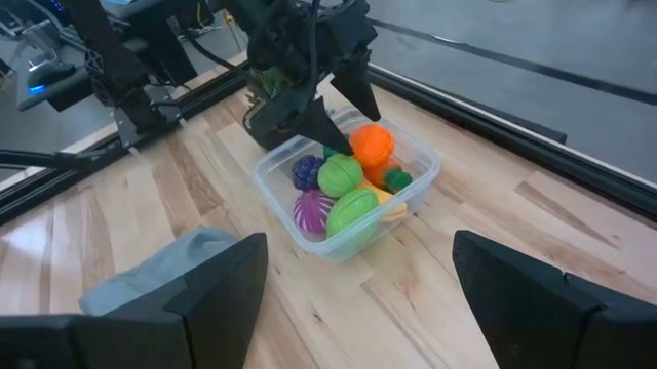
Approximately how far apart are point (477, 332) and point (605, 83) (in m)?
2.013

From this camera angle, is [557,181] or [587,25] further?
[587,25]

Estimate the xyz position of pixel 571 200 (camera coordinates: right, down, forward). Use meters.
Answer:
(0.250, 0.015, 0.342)

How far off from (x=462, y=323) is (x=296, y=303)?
161 millimetres

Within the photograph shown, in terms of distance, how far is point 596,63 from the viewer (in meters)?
1.801

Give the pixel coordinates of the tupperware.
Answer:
(309, 231)

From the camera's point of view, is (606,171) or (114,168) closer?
(606,171)

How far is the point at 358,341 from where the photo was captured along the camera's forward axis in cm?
30.4

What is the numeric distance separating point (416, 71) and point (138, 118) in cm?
196.1

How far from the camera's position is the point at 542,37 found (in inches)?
82.86

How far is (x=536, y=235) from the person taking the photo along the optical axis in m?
0.327

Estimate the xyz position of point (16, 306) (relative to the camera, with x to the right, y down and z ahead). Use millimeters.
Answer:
(-423, 163, 448)

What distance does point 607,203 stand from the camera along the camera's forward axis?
0.329m

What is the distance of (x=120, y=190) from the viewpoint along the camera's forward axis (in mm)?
572

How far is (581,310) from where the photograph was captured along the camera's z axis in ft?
0.191

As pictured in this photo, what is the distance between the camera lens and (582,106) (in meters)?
1.620

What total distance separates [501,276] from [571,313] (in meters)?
0.020
